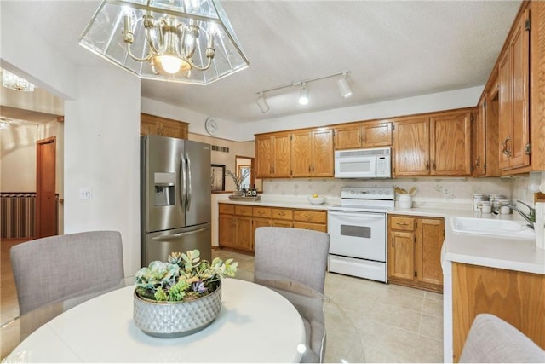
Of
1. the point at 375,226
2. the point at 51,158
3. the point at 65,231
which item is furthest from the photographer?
the point at 51,158

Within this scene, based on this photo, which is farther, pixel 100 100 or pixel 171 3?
pixel 100 100

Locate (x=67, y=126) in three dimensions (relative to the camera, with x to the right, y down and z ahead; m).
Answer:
(-2.00, -0.54, 2.43)

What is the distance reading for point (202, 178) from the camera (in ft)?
10.5

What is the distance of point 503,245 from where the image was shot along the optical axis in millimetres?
1411

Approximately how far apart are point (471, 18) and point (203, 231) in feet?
10.6

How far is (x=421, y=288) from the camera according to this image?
2830 millimetres

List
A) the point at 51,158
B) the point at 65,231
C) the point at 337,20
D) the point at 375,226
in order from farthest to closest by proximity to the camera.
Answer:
the point at 51,158 → the point at 375,226 → the point at 65,231 → the point at 337,20

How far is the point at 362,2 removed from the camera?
1584mm

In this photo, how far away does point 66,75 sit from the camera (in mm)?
2291

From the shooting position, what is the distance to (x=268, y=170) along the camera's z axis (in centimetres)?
434

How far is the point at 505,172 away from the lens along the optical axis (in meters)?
1.80

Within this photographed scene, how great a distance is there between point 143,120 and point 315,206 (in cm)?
259

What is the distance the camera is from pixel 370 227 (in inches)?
121

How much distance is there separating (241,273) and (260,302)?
0.55 m

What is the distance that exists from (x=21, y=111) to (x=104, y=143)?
2.83m

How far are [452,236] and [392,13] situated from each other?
155cm

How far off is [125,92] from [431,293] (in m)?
3.95

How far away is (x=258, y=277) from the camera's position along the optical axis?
1544mm

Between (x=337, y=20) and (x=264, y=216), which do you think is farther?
(x=264, y=216)

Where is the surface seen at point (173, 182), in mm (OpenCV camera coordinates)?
(-1146, 10, 2871)

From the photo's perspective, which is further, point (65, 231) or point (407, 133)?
point (407, 133)

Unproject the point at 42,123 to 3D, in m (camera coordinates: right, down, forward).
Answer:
(-4.55, -1.16, 4.91)
